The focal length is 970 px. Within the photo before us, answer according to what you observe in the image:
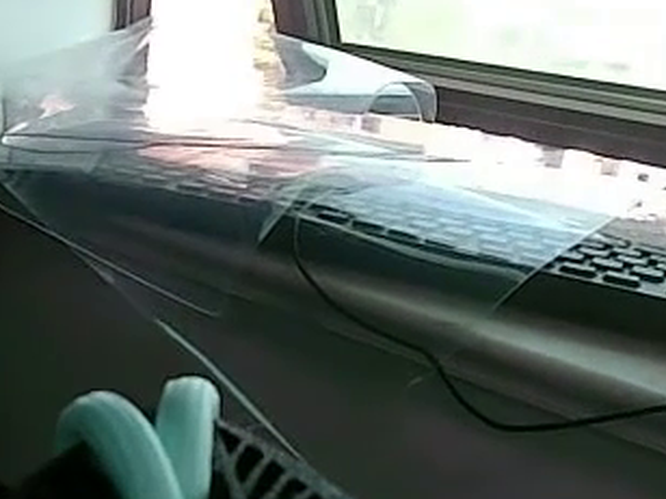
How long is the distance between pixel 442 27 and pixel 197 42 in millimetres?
315

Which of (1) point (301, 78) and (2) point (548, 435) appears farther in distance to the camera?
(1) point (301, 78)

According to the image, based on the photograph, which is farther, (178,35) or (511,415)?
(178,35)

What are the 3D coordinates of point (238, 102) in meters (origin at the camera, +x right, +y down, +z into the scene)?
(-0.073, -0.113, 0.751)

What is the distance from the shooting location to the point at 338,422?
1.767 feet

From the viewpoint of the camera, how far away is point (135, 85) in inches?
30.43

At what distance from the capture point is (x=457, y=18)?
1059mm

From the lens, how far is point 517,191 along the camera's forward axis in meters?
0.629

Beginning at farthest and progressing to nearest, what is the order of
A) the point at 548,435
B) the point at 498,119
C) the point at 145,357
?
the point at 498,119, the point at 145,357, the point at 548,435

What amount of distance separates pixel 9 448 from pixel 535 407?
1.643 feet

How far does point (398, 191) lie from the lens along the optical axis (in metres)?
0.604

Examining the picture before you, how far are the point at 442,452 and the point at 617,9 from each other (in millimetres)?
603

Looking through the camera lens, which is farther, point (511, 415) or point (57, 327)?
point (57, 327)

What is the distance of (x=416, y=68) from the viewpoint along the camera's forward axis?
110.0 centimetres

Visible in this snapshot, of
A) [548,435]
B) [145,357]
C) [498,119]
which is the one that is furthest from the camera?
[498,119]

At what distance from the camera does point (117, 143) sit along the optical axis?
0.628 metres

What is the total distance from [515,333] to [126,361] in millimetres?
302

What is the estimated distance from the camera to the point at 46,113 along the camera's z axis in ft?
2.157

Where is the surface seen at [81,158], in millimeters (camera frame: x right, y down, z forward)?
(-158, -57, 603)

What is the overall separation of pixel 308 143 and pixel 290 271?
0.545 ft

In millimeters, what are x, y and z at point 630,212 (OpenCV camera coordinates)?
(182, -22, 619)

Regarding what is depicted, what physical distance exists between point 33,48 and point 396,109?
0.327 m

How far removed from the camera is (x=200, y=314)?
0.563 m
